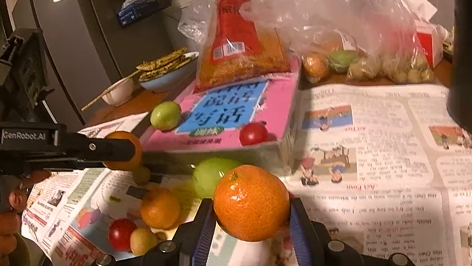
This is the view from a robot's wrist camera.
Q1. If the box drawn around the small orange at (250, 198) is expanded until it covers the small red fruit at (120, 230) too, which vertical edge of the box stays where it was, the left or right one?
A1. right

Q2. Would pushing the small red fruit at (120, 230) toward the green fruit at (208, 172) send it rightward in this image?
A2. yes

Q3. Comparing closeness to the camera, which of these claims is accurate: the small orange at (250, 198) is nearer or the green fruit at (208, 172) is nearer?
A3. the small orange is nearer

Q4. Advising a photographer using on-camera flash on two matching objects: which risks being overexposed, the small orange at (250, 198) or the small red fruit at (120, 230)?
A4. the small orange

